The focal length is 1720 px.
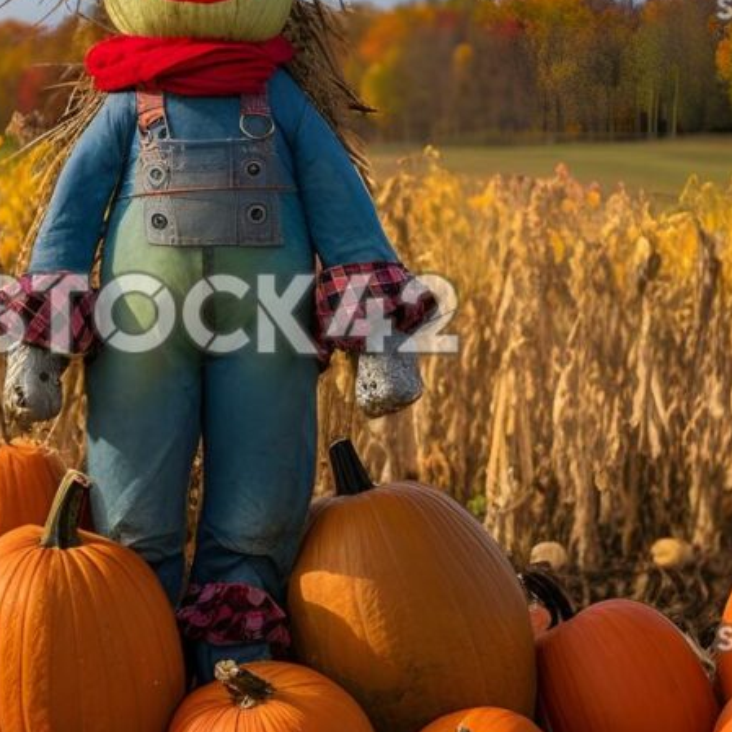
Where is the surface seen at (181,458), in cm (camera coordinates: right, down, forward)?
(-43, 22, 401)

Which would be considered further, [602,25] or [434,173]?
[434,173]

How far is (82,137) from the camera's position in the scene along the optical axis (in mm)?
4055

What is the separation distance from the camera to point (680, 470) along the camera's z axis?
672cm

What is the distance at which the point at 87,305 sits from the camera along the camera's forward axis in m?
3.94

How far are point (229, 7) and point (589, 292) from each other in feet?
10.1

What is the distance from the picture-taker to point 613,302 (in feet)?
22.4

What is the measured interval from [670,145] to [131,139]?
13.2ft

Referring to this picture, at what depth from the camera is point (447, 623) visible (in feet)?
12.5

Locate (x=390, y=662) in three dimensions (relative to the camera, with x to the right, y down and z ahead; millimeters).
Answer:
(52, 651, 3820)

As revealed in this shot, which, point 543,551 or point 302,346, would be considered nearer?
point 302,346

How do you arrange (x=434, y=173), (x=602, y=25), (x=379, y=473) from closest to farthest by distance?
1. (x=602, y=25)
2. (x=379, y=473)
3. (x=434, y=173)

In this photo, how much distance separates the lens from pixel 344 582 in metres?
3.86

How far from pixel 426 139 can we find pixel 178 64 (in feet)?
12.5

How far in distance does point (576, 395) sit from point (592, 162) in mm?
1461

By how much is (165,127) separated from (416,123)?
2.15 m

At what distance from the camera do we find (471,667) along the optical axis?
3.84 m

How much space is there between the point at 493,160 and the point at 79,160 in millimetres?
4890

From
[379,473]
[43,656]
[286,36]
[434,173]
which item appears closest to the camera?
[43,656]

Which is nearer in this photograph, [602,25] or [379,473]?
[602,25]

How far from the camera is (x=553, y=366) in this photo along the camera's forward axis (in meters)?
6.72

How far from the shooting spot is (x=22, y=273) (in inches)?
160

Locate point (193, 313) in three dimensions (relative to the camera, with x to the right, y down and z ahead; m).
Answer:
(-0.40, -0.12, 3.95)
